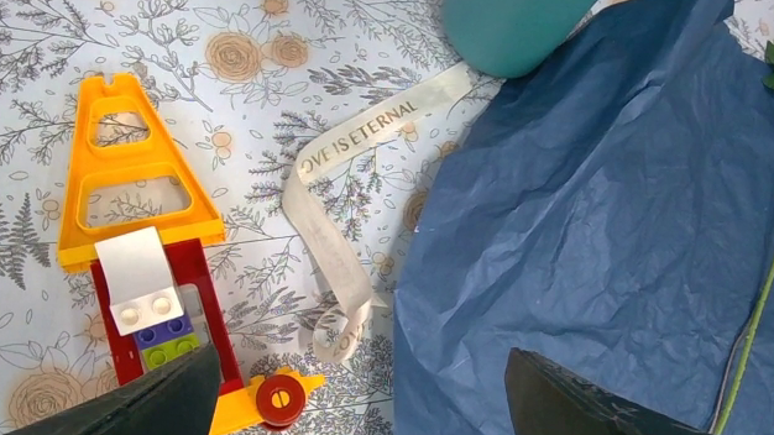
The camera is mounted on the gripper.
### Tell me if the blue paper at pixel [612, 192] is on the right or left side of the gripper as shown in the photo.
Right.

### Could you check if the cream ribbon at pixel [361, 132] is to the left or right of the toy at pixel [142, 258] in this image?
Right.

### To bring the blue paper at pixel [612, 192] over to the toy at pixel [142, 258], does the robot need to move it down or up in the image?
Down.

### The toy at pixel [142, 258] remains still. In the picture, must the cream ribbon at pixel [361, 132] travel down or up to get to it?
Down.

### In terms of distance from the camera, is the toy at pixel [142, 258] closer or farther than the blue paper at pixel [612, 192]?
Closer.

